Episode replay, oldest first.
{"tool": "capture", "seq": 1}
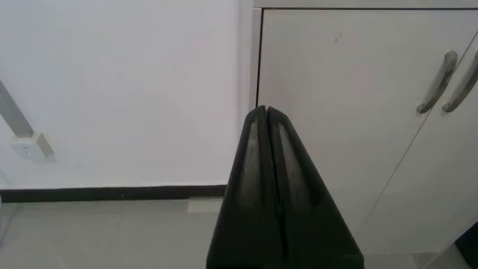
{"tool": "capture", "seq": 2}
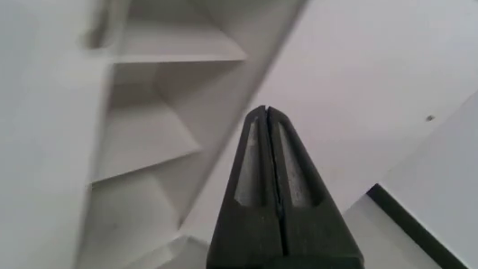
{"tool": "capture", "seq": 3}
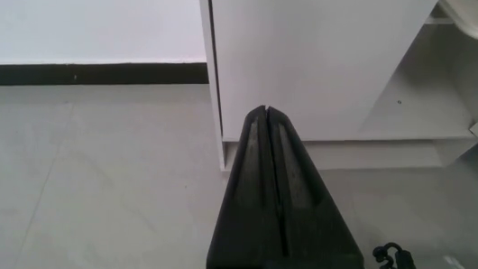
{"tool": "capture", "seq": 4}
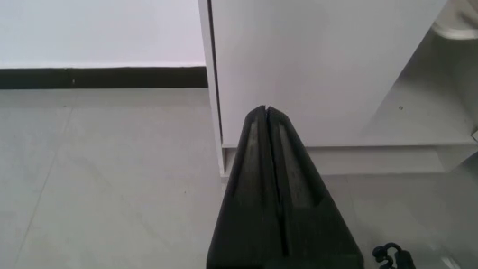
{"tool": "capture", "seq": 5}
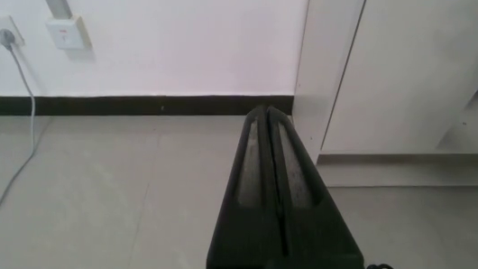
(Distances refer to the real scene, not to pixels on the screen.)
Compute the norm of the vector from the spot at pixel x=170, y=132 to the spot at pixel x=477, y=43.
0.611 m

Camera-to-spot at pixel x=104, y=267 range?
0.521 m

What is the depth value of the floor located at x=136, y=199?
0.610 m

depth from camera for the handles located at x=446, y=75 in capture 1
0.313 m

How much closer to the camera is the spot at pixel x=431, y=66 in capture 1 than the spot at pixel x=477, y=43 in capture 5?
0.073 m

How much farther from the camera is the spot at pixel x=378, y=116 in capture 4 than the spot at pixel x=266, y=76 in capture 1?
0.180 m

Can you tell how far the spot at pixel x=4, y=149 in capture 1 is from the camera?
0.706 m

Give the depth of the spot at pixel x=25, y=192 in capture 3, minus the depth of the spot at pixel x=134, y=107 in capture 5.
-0.195 m

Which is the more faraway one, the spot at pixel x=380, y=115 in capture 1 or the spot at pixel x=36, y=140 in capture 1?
the spot at pixel x=36, y=140 in capture 1

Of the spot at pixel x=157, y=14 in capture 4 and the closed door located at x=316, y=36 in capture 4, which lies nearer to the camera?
the closed door located at x=316, y=36 in capture 4

